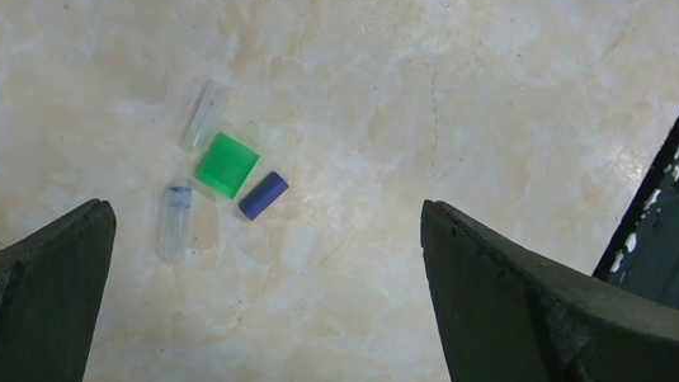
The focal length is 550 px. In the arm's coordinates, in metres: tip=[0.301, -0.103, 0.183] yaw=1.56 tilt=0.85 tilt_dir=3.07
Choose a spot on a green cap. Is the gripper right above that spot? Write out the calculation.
Green cap: at (227, 161)
Spot straight below the gripper: (245, 174)
Gap right in the picture ≈ -0.010 m
Gap up in the picture ≈ 0.007 m
Picture right, in the arm's axes = (cos(yaw), sin(yaw)) = (cos(1.56), sin(1.56)) = (0.011, 1.000)
Picture up, in the arm's axes = (-sin(yaw), cos(yaw)) = (-1.000, 0.011)
Move = gap right × picture right + gap up × picture up = -0.010 × (0.011, 1.000) + 0.007 × (-1.000, 0.011) = (-0.007, -0.010) m
Target = tip + move = (0.301, -0.103) + (-0.007, -0.010) = (0.294, -0.113) m
Distance to move = √((-0.007)² + (-0.010)²) = 0.012 m
Lined up (within 0.02 m)? 0.012 < 0.02, so yes
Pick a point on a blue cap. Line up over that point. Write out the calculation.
Blue cap: at (273, 184)
Spot straight below the gripper: (245, 174)
Gap right in the picture ≈ 0.016 m
Gap up in the picture ≈ -0.006 m
Picture right, in the arm's axes = (cos(yaw), sin(yaw)) = (cos(1.56), sin(1.56)) = (0.011, 1.000)
Picture up, in the arm's axes = (-sin(yaw), cos(yaw)) = (-1.000, 0.011)
Move = gap right × picture right + gap up × picture up = 0.016 × (0.011, 1.000) + (-0.006) × (-1.000, 0.011) = (0.006, 0.016) m
Target = tip + move = (0.301, -0.103) + (0.006, 0.016) = (0.307, -0.087) m
Distance to move = √(0.006² + 0.016²) = 0.017 m
Already lined up (within 0.02 m)? 0.017 < 0.02, so yes
